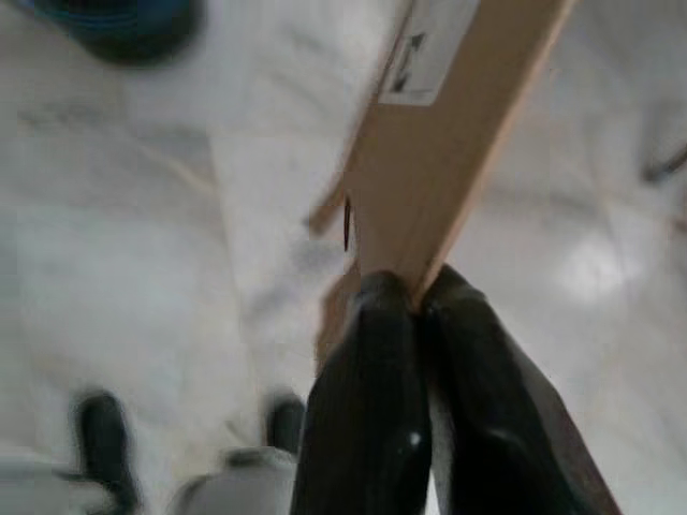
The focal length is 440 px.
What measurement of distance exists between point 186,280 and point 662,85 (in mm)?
972

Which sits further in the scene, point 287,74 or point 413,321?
point 287,74

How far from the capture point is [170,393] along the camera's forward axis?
63.8 centimetres

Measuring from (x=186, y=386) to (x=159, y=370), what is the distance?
4.6 centimetres

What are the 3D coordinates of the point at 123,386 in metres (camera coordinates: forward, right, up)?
(0.636, -0.319, -0.192)

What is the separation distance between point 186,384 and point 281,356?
0.476 feet

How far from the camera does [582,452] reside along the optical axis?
6.1cm

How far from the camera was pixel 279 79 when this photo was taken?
2.340 ft

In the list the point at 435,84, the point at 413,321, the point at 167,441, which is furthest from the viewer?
the point at 167,441

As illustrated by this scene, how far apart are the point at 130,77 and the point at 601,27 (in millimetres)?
910

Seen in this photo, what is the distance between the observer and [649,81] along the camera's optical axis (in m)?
0.85

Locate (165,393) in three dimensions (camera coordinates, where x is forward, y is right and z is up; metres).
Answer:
(0.638, -0.258, -0.202)

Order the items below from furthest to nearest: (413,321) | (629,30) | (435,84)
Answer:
(629,30) → (435,84) → (413,321)

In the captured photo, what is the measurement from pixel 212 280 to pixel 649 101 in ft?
2.94

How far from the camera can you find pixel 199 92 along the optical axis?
72.1cm

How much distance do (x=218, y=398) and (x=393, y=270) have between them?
61.7 centimetres

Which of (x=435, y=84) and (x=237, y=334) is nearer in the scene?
(x=435, y=84)

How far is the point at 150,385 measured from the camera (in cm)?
63.8

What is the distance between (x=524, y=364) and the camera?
0.06 m

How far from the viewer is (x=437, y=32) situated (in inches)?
4.84

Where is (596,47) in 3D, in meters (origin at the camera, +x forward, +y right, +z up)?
(0.857, 0.508, 0.416)

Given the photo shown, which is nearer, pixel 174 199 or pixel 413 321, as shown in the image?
pixel 413 321

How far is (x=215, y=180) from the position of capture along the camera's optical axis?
684 millimetres
